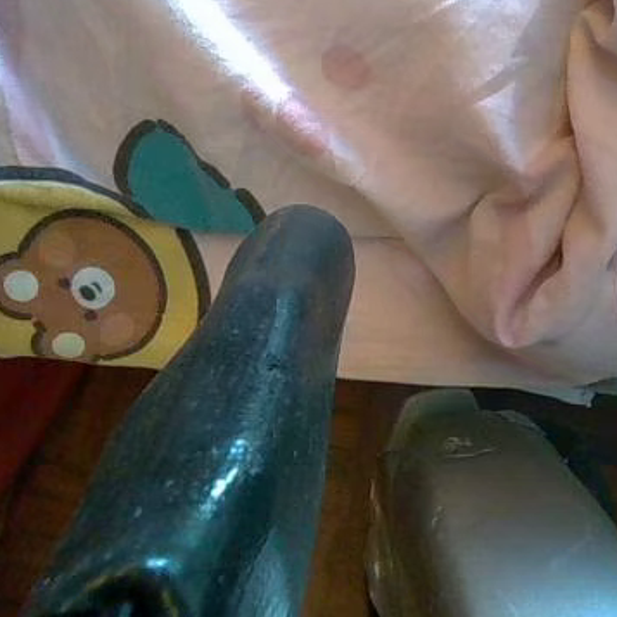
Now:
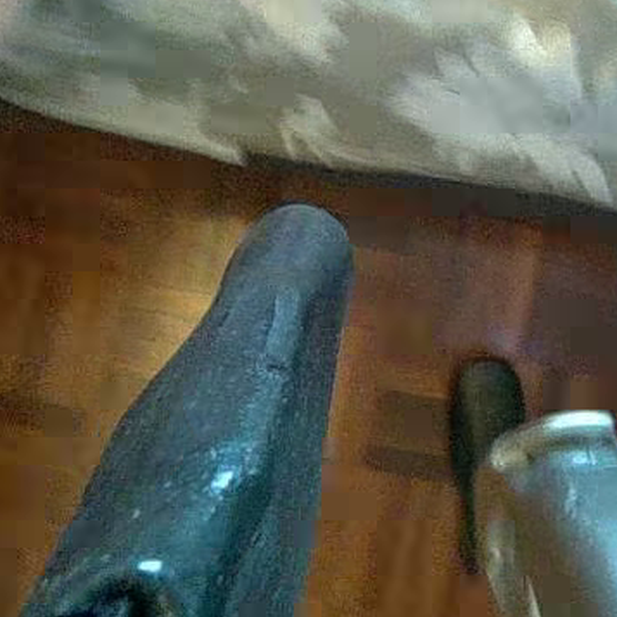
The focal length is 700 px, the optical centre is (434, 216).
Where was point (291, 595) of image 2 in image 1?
on the gripper
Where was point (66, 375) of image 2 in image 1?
out of view
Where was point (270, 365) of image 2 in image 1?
on the gripper
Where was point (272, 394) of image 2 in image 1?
on the gripper
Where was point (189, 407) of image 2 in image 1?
on the gripper
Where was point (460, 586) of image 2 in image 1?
out of view
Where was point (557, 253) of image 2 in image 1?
out of view
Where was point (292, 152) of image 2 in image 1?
out of view
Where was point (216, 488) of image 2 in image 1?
on the gripper
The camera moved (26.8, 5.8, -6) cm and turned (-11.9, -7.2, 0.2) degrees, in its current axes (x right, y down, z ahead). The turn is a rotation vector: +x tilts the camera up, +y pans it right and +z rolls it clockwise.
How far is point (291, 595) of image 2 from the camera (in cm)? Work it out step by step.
In image 1: it moves with the camera, so can't triangulate
Estimated depth ≈ 6.8 cm
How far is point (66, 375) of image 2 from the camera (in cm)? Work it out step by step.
In image 1: out of view, so can't triangulate
Estimated depth ≈ 64.9 cm
